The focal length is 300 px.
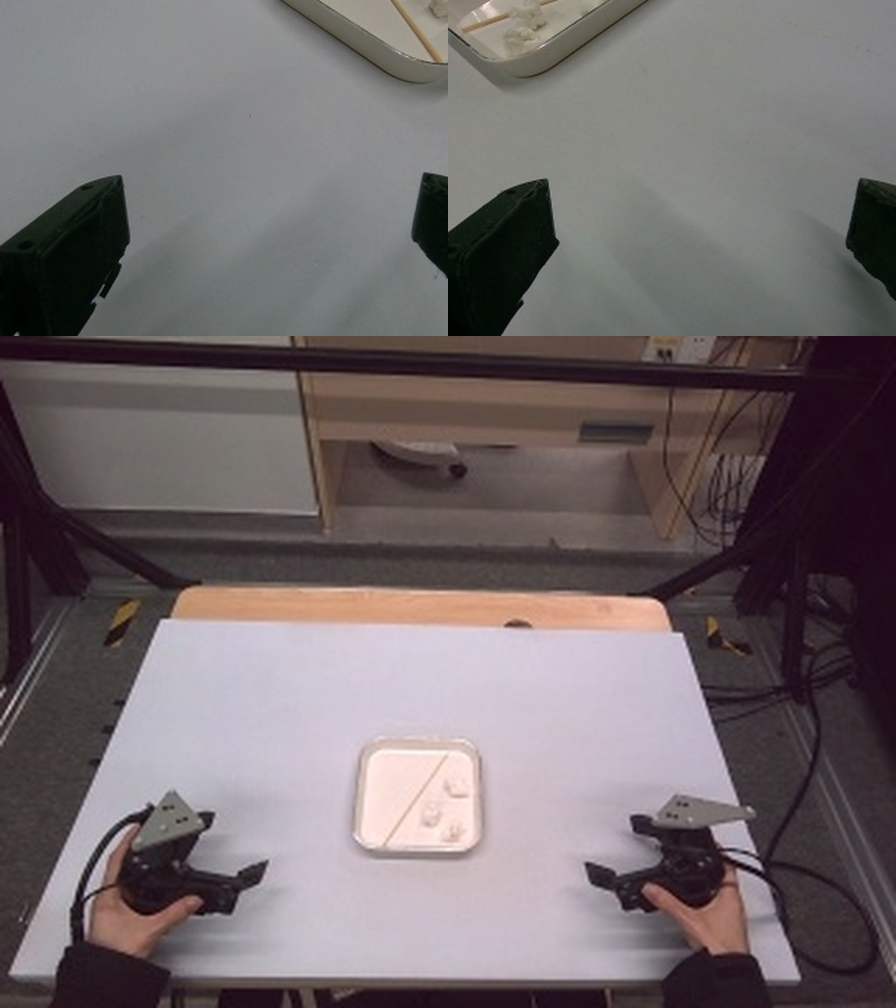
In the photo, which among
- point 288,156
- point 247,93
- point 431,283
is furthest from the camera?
point 247,93

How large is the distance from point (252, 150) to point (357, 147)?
5.3 centimetres

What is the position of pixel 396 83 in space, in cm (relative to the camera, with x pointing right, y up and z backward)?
(10.3, 5.0, -17.4)

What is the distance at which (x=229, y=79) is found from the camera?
173 mm

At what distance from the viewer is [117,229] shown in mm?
84

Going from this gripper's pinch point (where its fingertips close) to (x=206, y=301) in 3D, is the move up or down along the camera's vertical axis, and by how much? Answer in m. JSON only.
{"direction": "down", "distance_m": 0.041}

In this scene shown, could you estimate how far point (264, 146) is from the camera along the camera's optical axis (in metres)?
0.148

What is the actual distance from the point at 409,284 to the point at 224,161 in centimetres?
9.1

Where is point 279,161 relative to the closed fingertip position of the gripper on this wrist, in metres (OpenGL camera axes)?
(0.011, 0.011, -0.030)

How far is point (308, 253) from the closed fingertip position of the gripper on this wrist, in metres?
0.033

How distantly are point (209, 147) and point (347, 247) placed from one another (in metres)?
0.076

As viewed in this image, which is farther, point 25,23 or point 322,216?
point 25,23

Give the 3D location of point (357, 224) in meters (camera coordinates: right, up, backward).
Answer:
(0.057, -0.024, -0.126)

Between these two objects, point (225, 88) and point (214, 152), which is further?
point (225, 88)

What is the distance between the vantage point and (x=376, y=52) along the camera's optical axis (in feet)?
0.560

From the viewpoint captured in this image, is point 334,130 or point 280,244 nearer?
point 280,244

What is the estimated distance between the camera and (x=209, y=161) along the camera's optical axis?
0.143 metres

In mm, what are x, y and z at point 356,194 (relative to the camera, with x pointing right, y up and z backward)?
(60, -12, -134)

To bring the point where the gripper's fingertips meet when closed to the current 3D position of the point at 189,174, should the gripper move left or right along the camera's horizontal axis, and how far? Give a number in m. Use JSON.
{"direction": "left", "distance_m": 0.030}

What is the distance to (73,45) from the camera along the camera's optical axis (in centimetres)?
18.7

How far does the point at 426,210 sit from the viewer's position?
0.265 feet

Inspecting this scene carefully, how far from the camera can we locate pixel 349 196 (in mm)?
134

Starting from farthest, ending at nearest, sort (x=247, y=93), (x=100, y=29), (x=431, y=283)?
1. (x=100, y=29)
2. (x=247, y=93)
3. (x=431, y=283)

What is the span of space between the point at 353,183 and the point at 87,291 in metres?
0.115

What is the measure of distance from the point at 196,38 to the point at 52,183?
12.1 cm

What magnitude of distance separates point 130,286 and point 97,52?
139 millimetres

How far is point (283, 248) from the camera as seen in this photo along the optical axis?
12.1cm
